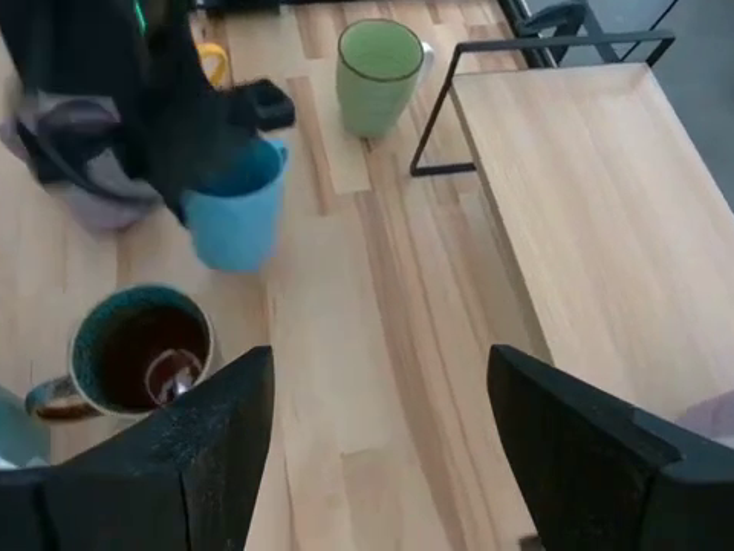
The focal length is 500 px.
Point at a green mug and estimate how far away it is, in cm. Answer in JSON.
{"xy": [383, 54], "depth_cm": 53.4}
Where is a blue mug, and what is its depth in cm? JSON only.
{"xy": [233, 207], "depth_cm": 38.2}
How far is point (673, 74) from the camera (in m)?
1.93
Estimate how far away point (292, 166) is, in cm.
56.1
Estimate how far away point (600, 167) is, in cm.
40.8
